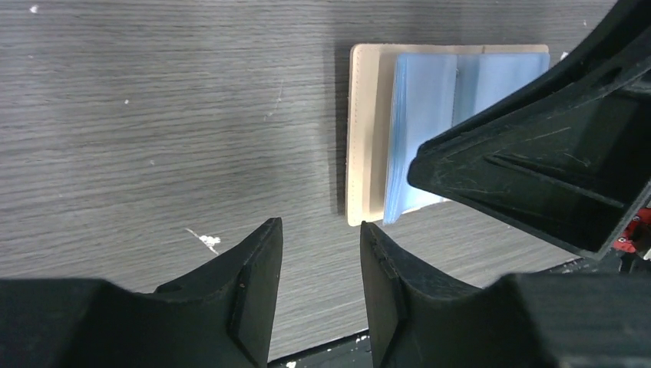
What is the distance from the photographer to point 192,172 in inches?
6.82

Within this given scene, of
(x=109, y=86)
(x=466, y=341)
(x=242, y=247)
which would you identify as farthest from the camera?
(x=109, y=86)

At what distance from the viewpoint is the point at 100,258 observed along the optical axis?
169 mm

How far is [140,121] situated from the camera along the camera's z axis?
15.8 centimetres

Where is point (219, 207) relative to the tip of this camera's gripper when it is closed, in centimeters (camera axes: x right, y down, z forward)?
(-5.5, -0.6, 3.5)

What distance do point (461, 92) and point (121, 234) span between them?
0.213 metres

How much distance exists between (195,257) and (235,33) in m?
0.122

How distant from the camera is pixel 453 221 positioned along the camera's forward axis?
0.252 meters

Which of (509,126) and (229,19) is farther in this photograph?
(229,19)

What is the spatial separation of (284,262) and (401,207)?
0.267ft

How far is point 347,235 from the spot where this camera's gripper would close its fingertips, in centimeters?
7.5

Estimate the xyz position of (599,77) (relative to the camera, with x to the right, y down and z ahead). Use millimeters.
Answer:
(92, -36, 111)

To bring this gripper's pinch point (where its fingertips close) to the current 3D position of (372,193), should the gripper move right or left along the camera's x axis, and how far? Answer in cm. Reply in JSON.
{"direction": "right", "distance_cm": 3.2}

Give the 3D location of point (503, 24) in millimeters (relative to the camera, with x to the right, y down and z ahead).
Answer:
(117, -106, 217)

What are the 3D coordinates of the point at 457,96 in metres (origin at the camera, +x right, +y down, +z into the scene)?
(0.083, -0.056, 0.209)

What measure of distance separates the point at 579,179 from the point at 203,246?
181 millimetres

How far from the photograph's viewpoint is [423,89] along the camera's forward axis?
0.195m

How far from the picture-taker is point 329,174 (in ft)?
0.664

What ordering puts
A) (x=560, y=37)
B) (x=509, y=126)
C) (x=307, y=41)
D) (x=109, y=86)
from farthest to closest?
(x=560, y=37) > (x=307, y=41) > (x=109, y=86) > (x=509, y=126)

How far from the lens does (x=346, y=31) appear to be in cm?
18.1

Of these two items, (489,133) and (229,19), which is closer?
(489,133)

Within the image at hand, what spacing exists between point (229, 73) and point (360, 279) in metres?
0.159

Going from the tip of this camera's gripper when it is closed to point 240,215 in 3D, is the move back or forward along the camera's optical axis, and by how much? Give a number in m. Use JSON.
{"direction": "forward", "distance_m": 0.040}

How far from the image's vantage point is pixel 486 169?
0.139 m

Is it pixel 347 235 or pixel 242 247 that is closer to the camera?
pixel 242 247

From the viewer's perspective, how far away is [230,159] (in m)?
0.178

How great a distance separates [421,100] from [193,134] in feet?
0.428
